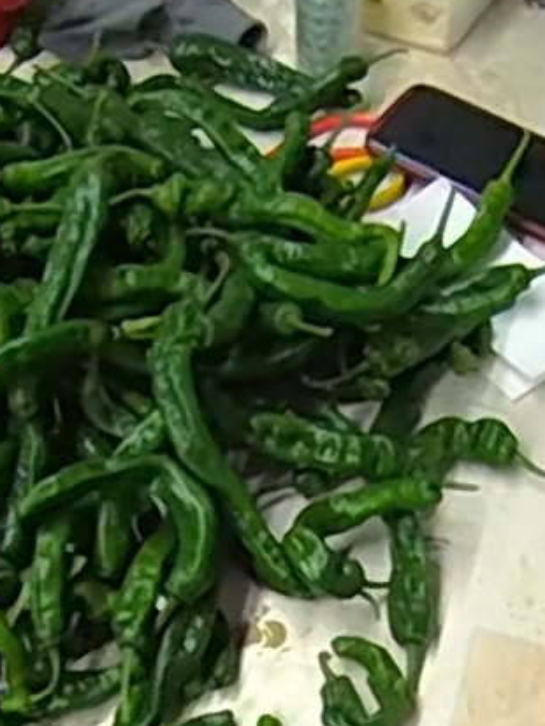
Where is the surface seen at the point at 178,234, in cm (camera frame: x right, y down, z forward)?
(-5.5, -7.4, 64.8)

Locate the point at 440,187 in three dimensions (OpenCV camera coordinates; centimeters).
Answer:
(11.5, -12.1, 77.5)

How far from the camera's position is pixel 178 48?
0.87 meters

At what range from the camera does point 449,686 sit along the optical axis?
0.56 metres

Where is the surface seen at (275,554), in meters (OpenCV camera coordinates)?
(0.001, 0.099, 0.570)

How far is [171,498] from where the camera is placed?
56.5 cm

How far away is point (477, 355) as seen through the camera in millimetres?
683

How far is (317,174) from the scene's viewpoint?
0.70 meters

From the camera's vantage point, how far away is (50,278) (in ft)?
1.90

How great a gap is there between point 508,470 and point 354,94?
13.50 inches

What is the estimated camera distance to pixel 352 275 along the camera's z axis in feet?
2.02

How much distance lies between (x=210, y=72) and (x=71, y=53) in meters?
0.12

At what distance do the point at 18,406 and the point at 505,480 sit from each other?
0.897 feet

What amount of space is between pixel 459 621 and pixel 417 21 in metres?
0.49

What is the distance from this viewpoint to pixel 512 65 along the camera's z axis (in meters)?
0.88

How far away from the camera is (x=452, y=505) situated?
62.8cm
